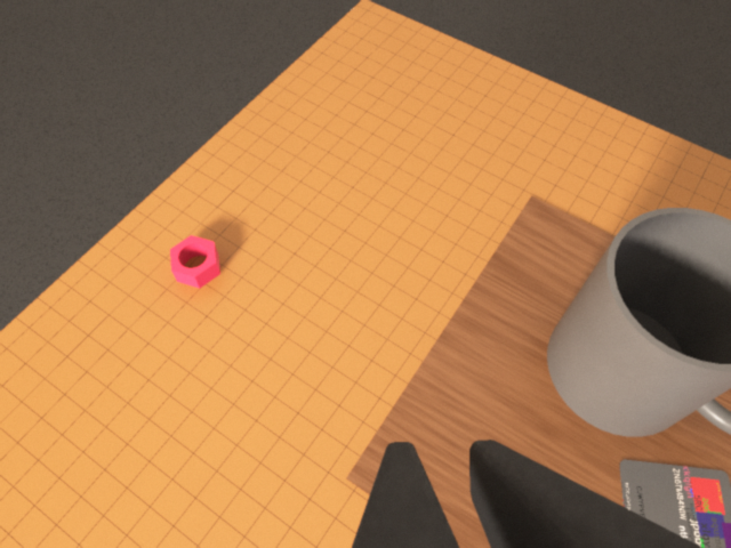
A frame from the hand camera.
The camera is separated from point (434, 16) by 195 cm.
When point (69, 33) and the nut at (191, 251) are compared by camera distance, the farther is point (69, 33).
The distance from the camera to the mug at (668, 303) is 33 cm.
